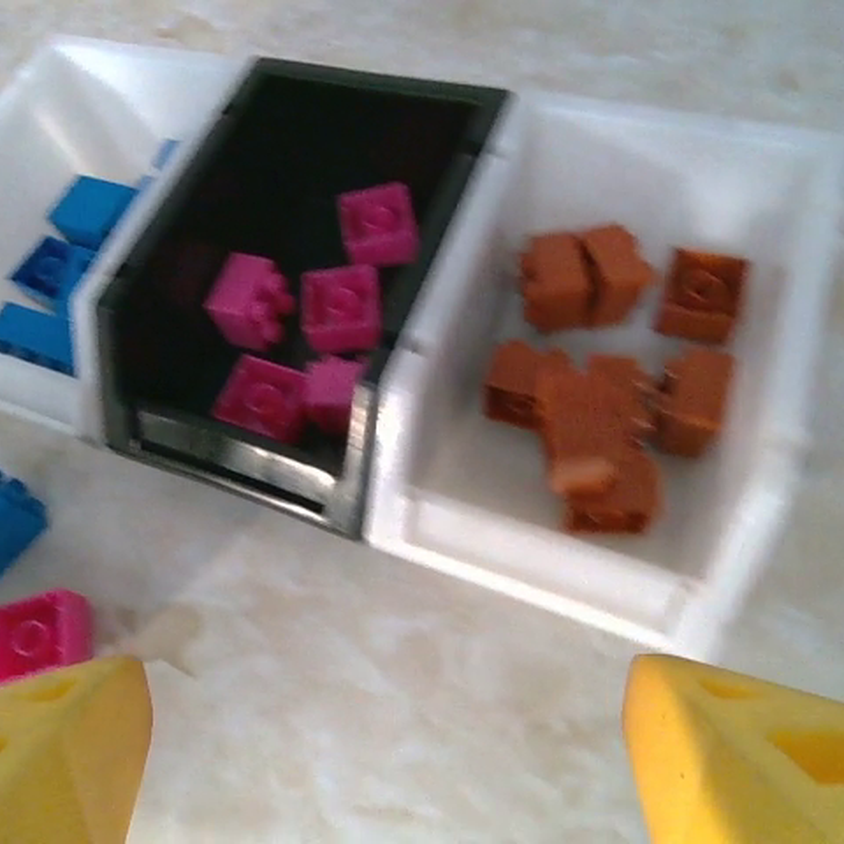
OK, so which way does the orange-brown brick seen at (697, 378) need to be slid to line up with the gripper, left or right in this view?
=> left
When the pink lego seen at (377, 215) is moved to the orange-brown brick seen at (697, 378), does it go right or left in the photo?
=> right
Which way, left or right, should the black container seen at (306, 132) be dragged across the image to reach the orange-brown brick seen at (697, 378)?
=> right
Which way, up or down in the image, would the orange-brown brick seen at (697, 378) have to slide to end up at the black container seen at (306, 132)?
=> up
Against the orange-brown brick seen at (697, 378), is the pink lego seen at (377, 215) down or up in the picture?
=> up
